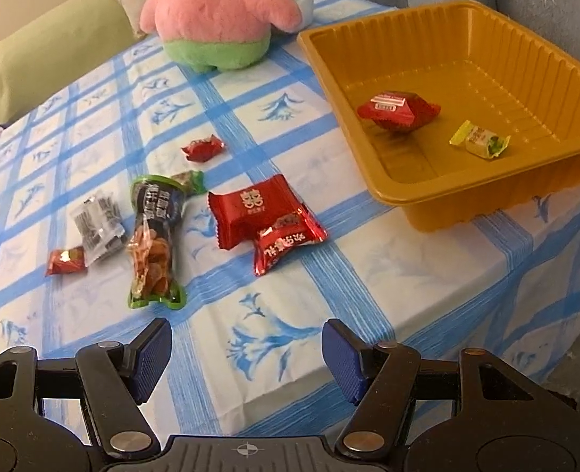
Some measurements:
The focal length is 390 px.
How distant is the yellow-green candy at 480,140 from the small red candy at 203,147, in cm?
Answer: Around 24.9 centimetres
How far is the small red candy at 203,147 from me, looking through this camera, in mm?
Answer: Around 367 millimetres
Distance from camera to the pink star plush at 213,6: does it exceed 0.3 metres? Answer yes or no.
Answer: Yes
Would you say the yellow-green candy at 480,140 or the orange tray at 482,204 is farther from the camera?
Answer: The yellow-green candy
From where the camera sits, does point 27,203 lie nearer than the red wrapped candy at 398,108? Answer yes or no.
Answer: No
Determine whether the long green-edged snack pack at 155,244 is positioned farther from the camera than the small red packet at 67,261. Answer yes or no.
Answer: No
